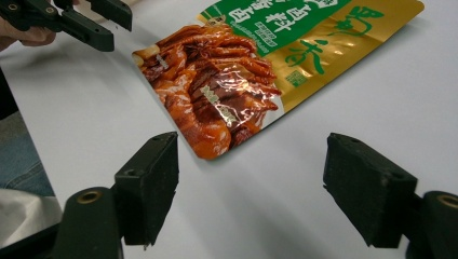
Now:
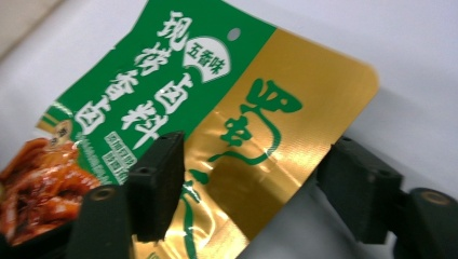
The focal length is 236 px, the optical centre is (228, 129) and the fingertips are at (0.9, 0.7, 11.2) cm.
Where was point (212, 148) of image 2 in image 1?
[329, 31]
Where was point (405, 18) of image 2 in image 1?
out of view
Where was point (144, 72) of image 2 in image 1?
[277, 1]
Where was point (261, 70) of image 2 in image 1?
[358, 3]
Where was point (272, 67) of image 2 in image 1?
[365, 2]
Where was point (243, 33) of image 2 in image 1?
out of view
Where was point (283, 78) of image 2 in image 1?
[372, 5]
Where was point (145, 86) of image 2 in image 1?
[278, 7]
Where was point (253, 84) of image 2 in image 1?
[353, 8]
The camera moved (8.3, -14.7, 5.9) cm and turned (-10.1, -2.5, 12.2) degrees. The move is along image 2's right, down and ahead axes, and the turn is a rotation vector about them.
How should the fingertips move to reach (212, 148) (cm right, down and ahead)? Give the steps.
In image 1: (329, 31)
Lens distortion: small
Corrected for the turn = (329, 31) rotated by (10.1, 2.5, -12.2) degrees = (322, -48)
Parallax in y = -48 - 148 = -196 px
Pixels from centre = -48 - 129 = -177 px
Depth = (focal length × move down - pixels from centre × move ahead) / parallax = (236 × (-14.7) - (-177) × 5.9) / (-196) = (-3469.2 - (-1044.3)) / (-196) = -2424.9 / (-196) = 12.4 cm
Right of the camera = (x - centre x) × depth / focal length = (212 - 228) × 12.4 / 236 = -0.8 cm
Down from the camera = (y - centre y) × depth / focal length = (148 - 129) × 12.4 / 236 = 1.0 cm
From the fingertips = (right, down, depth) - fingertips = (-0.8, 1.0, 12.4) - (0.9, 0.7, 11.2) = (-1.7, 0.3, 1.2) cm
Between the fingers? maybe
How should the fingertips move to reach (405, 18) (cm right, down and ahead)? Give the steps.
In image 1: out of view, so can't triangulate
Depth by eye ≈ 12.6 cm
Right of the camera ≈ 9.6 cm
Down from the camera ≈ -6.0 cm
From the fingertips = (right, down, depth) - fingertips = (9.6, -6.0, 12.6) - (0.9, 0.7, 11.2) = (8.7, -6.7, 1.4) cm
Between the fingers? no
